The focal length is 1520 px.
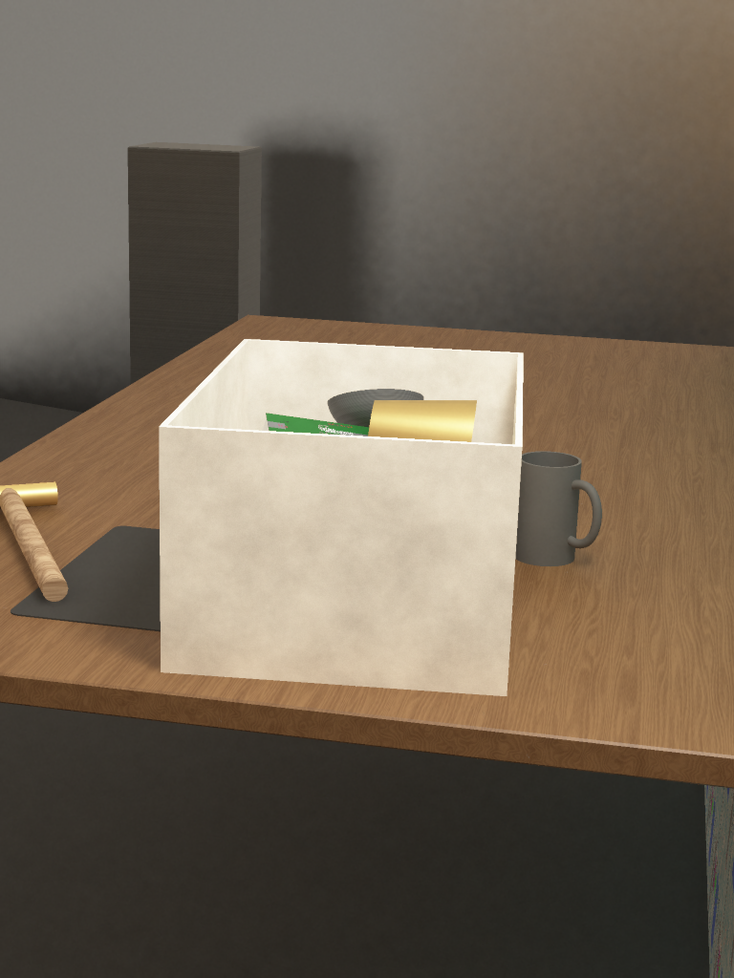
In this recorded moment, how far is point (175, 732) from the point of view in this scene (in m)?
2.961

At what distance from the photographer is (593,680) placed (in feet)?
4.388

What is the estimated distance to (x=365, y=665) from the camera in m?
1.304

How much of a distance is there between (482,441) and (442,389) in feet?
0.236

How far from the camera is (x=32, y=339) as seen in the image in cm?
547.3

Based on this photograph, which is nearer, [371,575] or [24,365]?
[371,575]

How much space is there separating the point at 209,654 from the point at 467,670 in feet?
0.730

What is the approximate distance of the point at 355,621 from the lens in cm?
129.3

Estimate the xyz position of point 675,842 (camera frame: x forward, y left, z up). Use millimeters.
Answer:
(2606, -527, -605)

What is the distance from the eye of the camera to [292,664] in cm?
131.0

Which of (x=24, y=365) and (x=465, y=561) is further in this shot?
(x=24, y=365)

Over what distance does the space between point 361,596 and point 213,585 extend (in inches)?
4.99

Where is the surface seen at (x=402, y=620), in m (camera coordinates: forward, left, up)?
(1.289, -0.030, -0.111)

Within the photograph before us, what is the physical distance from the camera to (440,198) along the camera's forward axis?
180.37 inches

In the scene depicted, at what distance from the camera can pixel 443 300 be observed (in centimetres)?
465.5

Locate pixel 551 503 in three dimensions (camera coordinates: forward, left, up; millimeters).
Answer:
(1608, -195, -16)

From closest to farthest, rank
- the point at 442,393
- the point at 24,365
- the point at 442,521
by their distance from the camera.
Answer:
1. the point at 442,521
2. the point at 442,393
3. the point at 24,365

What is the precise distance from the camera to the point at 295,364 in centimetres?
164.2

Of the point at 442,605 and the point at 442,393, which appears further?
the point at 442,393

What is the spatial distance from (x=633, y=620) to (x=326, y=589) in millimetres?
354

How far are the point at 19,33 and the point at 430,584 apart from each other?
14.472ft

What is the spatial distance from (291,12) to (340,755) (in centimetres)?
266.7

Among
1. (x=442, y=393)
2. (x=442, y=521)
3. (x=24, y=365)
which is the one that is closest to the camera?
(x=442, y=521)
